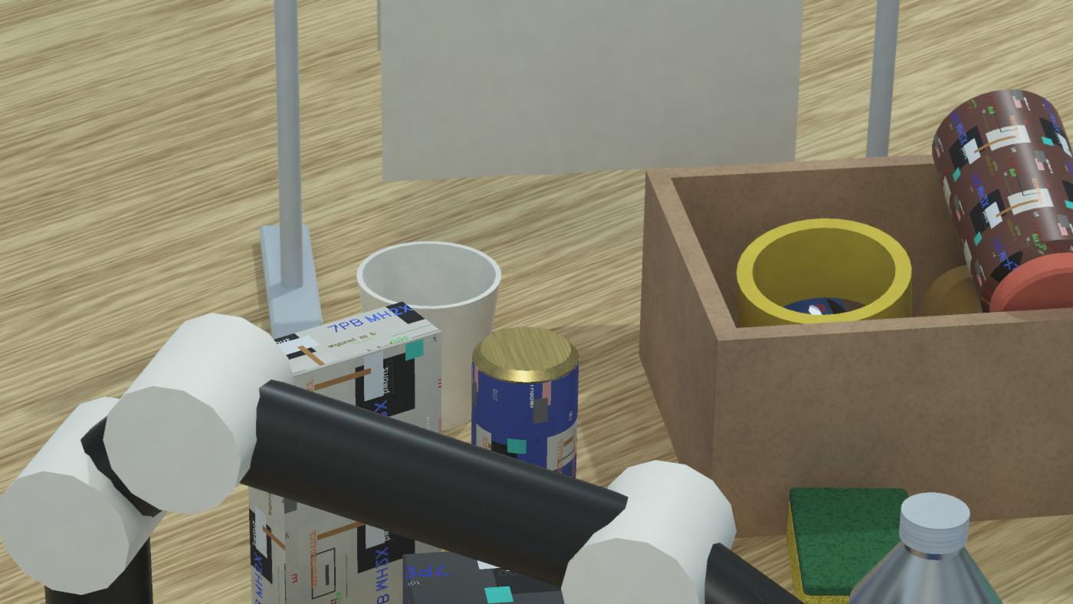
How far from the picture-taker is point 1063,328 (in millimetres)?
1646

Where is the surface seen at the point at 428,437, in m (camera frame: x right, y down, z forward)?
(-0.045, 0.056, 1.327)

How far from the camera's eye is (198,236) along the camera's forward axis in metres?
1.971

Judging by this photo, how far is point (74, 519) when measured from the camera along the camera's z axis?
1.327 metres

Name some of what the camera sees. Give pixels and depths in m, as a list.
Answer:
- sponge (838, 538): 1.615 m

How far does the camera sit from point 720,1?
6.003ft

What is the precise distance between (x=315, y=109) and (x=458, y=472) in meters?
0.851

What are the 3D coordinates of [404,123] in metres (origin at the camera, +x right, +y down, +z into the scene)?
(-0.076, -0.103, 1.837)

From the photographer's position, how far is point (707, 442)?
1.659 metres

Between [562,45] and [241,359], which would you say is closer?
[241,359]

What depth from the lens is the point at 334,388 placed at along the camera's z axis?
1.521m

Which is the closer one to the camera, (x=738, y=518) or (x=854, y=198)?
(x=738, y=518)

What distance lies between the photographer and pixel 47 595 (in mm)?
1375

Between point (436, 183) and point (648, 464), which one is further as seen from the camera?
point (436, 183)

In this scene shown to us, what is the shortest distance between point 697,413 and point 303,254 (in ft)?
1.133

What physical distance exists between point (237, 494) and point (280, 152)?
236 millimetres

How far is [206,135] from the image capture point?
2100 mm

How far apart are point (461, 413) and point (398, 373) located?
23.2 centimetres
